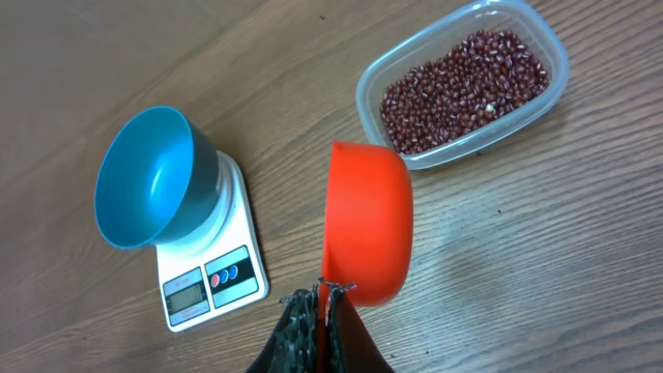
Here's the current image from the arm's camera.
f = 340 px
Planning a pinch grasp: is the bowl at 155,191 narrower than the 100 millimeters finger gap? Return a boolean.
False
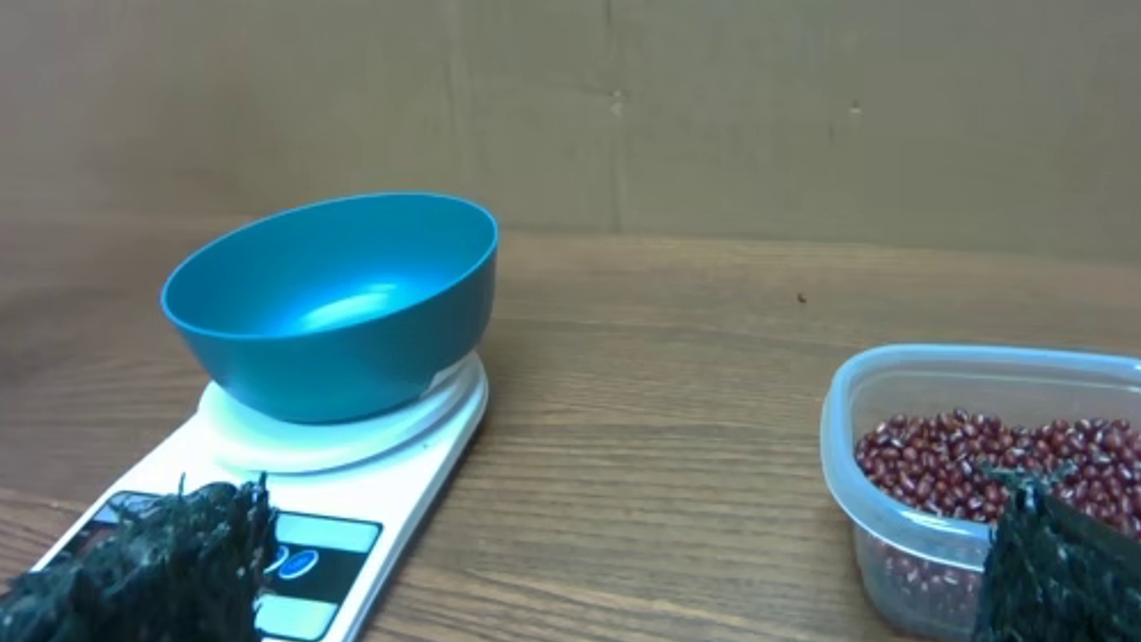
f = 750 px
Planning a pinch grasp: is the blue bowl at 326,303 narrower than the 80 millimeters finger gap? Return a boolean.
False
